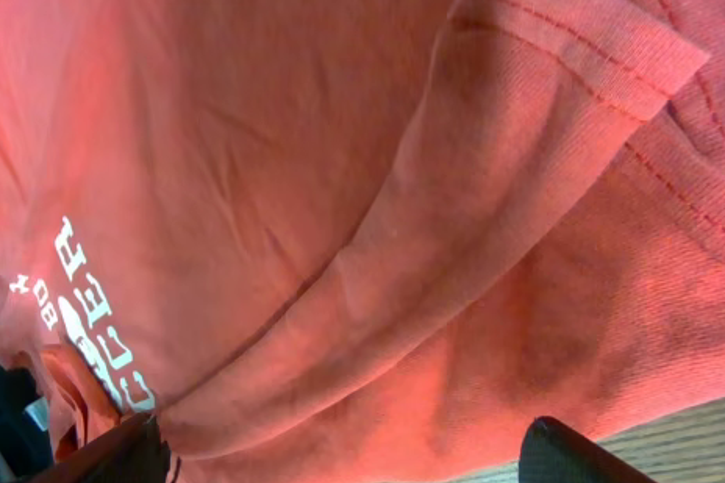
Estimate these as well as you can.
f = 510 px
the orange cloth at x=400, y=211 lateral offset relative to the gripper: 1.7 cm to the right
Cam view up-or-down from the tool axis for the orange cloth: up
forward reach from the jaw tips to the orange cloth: 7.3 cm
